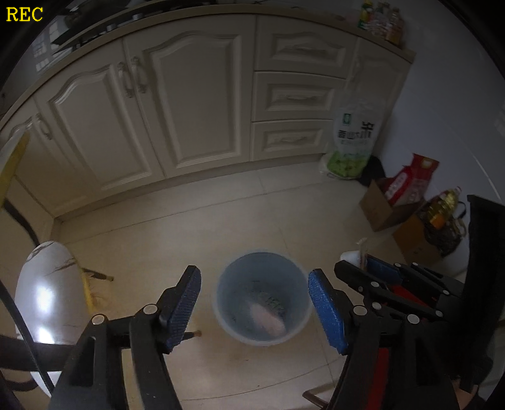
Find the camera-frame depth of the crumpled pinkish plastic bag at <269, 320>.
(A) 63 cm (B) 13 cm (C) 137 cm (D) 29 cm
A
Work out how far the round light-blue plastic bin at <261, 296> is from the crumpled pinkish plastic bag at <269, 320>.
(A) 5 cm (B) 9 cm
B
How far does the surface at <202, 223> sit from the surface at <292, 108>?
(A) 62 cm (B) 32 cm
A
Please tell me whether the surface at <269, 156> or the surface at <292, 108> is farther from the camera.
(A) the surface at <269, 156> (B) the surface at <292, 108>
A
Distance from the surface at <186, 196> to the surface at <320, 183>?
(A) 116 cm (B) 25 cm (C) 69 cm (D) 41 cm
C
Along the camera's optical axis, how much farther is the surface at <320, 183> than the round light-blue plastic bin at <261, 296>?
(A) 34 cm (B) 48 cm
A
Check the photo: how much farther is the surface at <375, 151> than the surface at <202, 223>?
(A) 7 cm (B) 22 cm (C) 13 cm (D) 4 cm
B
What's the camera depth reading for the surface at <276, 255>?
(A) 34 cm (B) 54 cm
B
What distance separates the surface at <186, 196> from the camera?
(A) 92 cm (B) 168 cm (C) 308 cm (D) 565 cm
A
